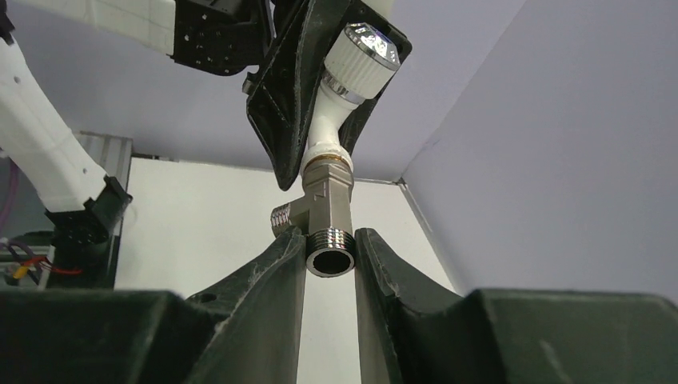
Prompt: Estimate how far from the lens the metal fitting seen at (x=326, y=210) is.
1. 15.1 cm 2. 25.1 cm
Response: 1

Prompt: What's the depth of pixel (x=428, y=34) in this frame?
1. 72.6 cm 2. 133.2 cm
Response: 1

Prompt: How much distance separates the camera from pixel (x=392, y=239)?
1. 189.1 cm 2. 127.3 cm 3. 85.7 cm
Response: 3

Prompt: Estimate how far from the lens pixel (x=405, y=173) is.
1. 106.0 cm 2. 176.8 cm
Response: 1

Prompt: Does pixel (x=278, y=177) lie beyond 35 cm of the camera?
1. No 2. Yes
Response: 1

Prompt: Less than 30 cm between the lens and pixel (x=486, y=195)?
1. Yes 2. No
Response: 2

